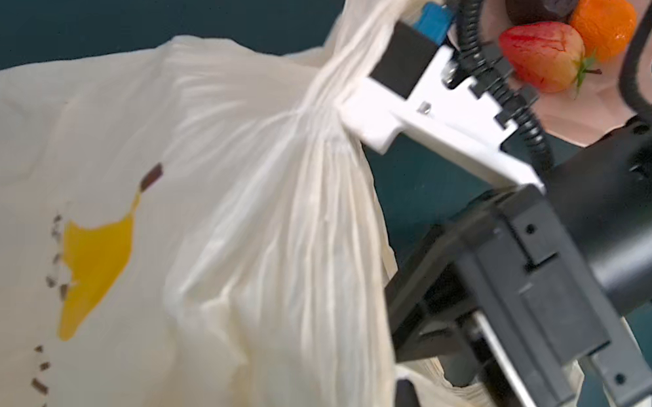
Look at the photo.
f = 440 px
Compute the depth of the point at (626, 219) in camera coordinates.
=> I'd say 0.139 meters.
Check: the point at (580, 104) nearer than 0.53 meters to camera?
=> yep
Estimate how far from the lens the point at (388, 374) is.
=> Close to 0.095 meters.
